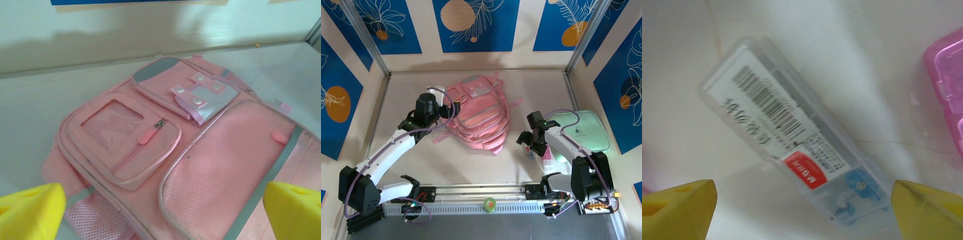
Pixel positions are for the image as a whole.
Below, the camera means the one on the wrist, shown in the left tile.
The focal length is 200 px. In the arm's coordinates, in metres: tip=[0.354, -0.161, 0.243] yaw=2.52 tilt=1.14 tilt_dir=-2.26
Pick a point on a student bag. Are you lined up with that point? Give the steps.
Student bag: at (201, 155)
Spot straight below the gripper: (147, 237)
Gap right in the image: about 0.059 m
Gap up in the image: about 0.086 m
Image right, in the arm's axes = (cos(yaw), sin(yaw)) = (cos(2.52), sin(2.52)) = (-0.813, 0.582)
Image up, in the arm's axes = (-sin(yaw), cos(yaw)) = (-0.582, -0.813)
Move = gap right * image right + gap up * image up = 0.059 * (-0.813, 0.582) + 0.086 * (-0.582, -0.813) = (-0.098, -0.036) m
Goal = tip + move = (0.354, -0.161) + (-0.098, -0.036) = (0.256, -0.197) m
Distance to move = sqrt((-0.098)^2 + (-0.036)^2) = 0.104 m
Lined up (within 0.02 m)? 0.104 >= 0.02, so no
